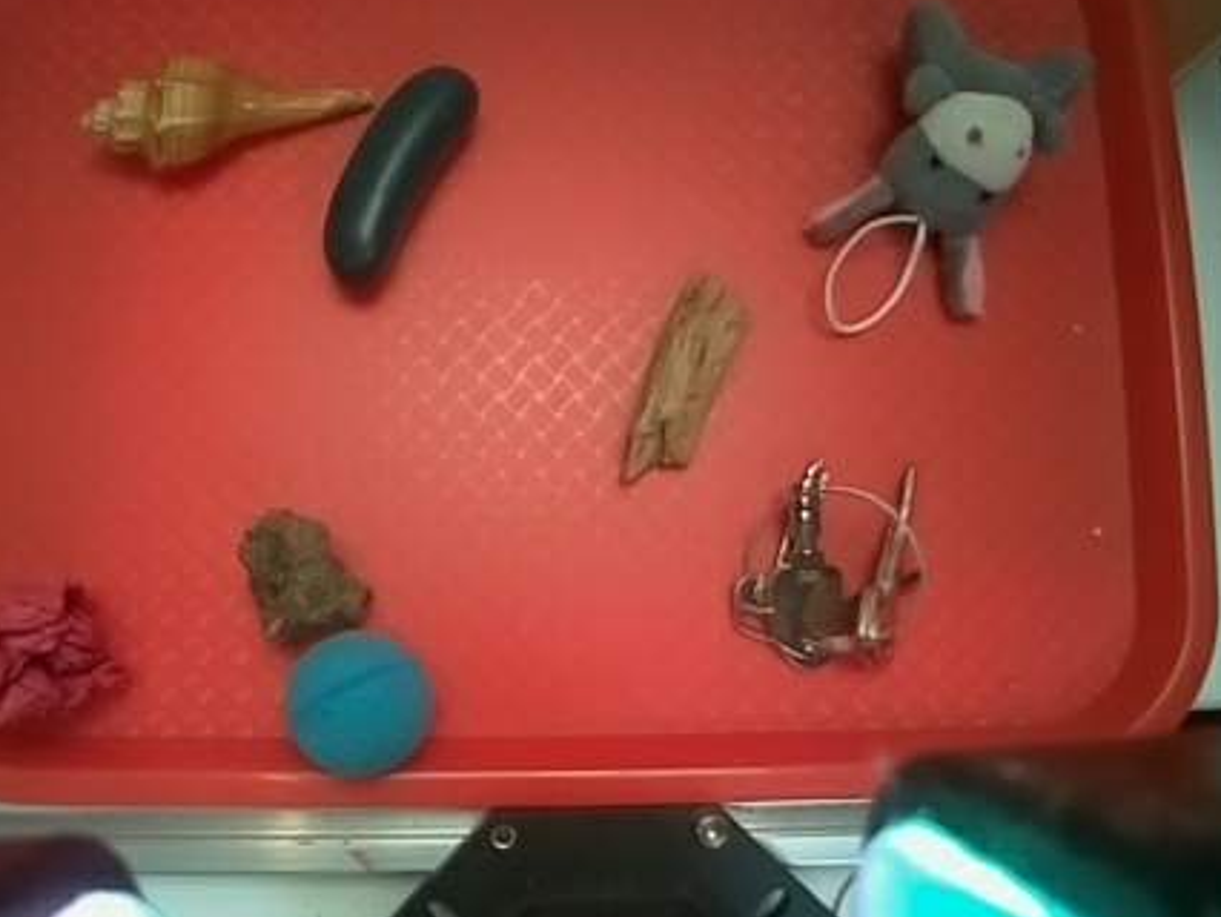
Spin the picture a full turn in its own plane. Which side of the tan spiral seashell is the glossy dark green plastic pickle on then, left or right? Answer: right
In the camera's view, which way would the tan spiral seashell need to slide to line up with the glossy dark green plastic pickle: right or left? Answer: right
